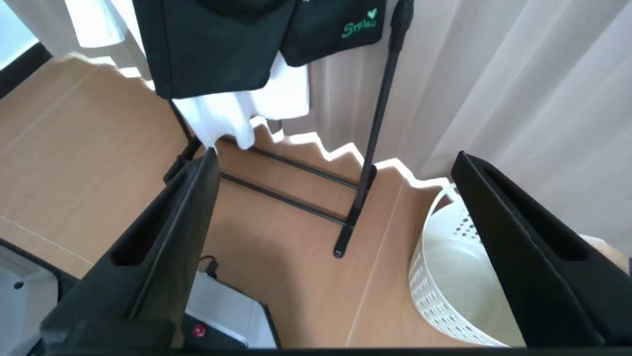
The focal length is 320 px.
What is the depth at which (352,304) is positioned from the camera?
3.334 feet

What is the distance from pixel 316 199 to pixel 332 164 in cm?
17.0

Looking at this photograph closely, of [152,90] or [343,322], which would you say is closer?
[343,322]

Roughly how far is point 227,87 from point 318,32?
229 millimetres

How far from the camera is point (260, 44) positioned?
2.122 feet

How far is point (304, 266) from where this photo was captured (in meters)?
1.08

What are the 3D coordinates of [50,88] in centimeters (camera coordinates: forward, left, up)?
(155.1, 129.8, 44.5)

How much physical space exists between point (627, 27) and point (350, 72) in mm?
622

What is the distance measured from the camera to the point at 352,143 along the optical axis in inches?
51.69

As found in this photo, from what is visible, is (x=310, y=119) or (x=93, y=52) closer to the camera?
(x=310, y=119)

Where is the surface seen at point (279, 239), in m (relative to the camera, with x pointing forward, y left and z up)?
(1.131, 0.118, -0.217)

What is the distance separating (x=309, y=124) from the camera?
4.113ft

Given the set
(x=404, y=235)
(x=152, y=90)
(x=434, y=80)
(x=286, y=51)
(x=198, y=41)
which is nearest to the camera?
(x=198, y=41)

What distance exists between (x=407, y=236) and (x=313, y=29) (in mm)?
773

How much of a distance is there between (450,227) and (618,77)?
56.6 cm

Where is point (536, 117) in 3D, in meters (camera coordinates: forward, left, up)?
(0.827, -0.590, 0.162)

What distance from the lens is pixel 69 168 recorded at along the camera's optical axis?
1.29m

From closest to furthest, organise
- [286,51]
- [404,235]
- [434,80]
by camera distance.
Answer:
[286,51]
[434,80]
[404,235]

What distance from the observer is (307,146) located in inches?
52.79

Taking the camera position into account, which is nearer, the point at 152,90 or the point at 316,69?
the point at 316,69

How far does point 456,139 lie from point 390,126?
0.22m

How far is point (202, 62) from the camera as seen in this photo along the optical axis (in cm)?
62.7

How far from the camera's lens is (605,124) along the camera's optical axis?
2.526 feet
